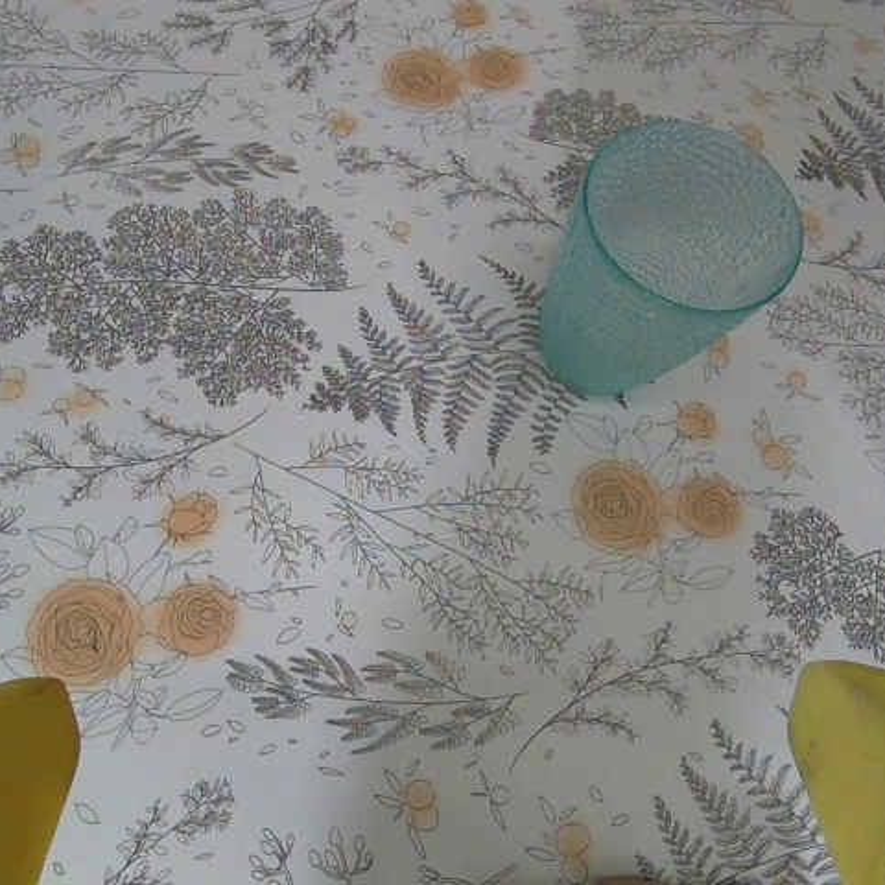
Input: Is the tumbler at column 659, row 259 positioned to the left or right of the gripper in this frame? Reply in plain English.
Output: Relative to the gripper, the tumbler at column 659, row 259 is on the right.
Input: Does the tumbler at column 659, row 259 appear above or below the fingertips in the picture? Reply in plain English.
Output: The tumbler at column 659, row 259 appears above the fingertips in the picture.
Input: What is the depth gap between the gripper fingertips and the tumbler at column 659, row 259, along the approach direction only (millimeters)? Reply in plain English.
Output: The forward offset of the tumbler at column 659, row 259 from the gripper's fingertips along the approach axis is 222 millimeters.
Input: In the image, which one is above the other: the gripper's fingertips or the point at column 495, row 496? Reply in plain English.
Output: In the image, the point at column 495, row 496 is above the gripper's fingertips.
